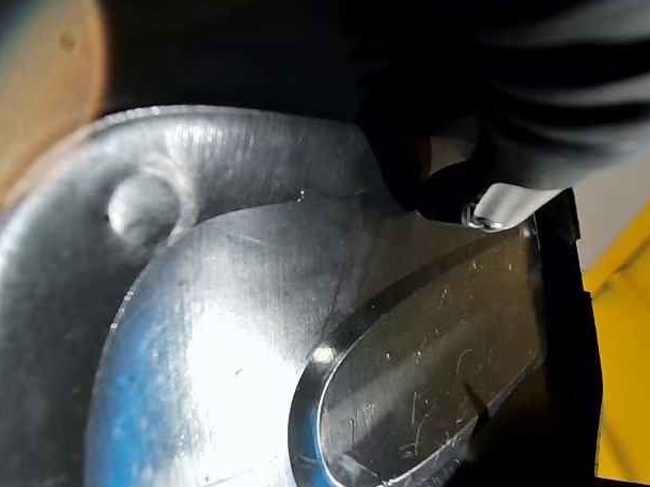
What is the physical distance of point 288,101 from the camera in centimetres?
8.7

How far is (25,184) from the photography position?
0.176ft

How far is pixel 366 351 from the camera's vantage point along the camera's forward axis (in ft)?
0.306

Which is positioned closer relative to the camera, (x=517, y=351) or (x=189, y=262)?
(x=189, y=262)

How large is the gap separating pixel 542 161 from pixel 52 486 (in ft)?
0.329

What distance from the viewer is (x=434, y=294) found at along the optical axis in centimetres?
11.3

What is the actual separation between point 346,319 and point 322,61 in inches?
2.45

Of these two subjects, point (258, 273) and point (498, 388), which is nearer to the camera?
point (258, 273)

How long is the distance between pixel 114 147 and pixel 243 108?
4.6cm

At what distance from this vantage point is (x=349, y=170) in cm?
8.8

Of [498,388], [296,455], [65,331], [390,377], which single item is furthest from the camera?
[498,388]

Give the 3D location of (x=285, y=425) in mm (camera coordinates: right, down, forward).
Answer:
(-9, 44, 76)

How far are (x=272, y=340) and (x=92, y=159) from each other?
6.8 centimetres

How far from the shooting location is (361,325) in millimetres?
92

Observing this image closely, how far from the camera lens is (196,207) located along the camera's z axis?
2.51 inches

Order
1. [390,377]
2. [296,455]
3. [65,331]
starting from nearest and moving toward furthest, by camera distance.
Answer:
[65,331], [296,455], [390,377]

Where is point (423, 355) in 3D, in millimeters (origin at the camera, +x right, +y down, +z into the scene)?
(36, 40, 113)

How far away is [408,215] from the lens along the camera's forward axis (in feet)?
0.313

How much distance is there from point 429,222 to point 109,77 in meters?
0.084

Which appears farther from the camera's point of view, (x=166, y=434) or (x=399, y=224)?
(x=399, y=224)

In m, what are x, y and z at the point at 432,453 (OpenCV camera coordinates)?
(0.040, 0.078, 0.115)

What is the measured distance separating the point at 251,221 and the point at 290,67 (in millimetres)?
31

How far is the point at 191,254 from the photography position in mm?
64
